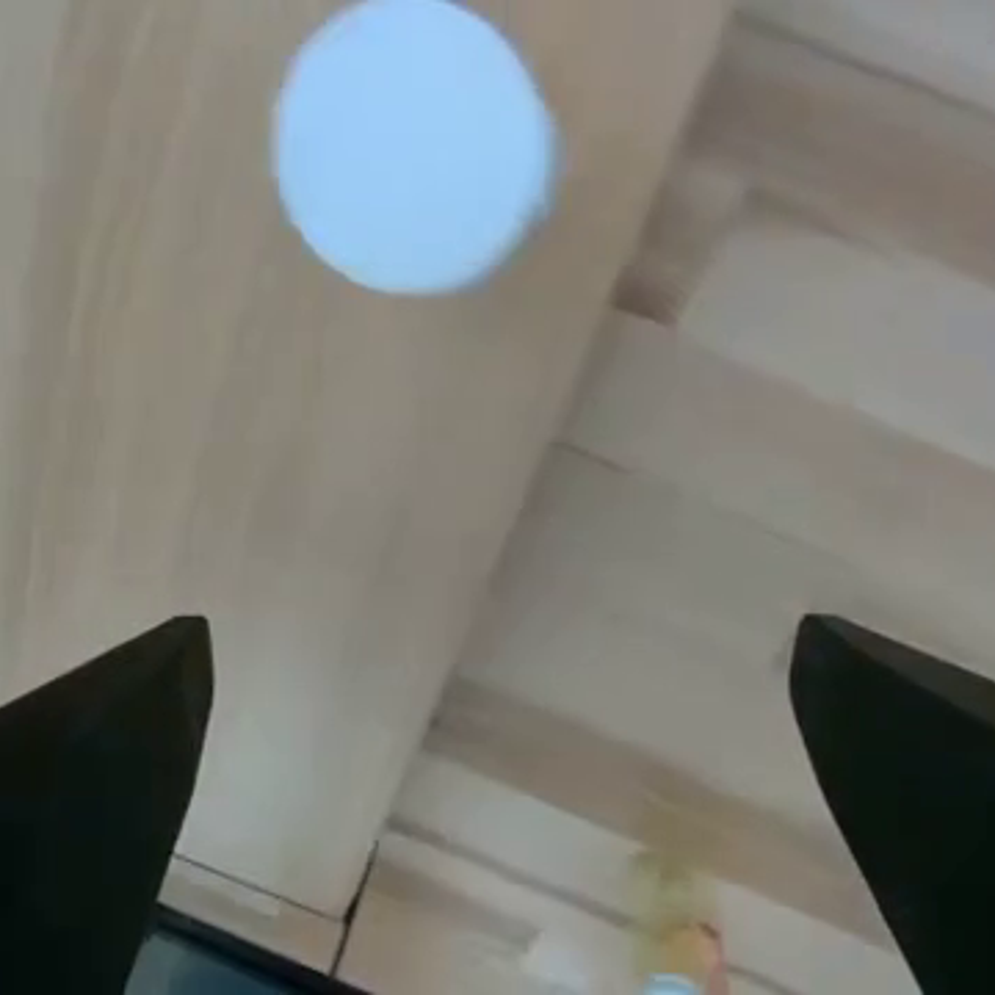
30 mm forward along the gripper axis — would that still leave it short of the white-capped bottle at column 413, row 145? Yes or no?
Yes

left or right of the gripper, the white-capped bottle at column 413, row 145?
Left, judging by the image.

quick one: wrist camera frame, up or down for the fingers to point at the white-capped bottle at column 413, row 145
It has to go up to point at the white-capped bottle at column 413, row 145.

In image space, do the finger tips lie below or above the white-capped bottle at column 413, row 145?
In the picture, the finger tips are below the white-capped bottle at column 413, row 145.

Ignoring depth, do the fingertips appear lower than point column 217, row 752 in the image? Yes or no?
No.

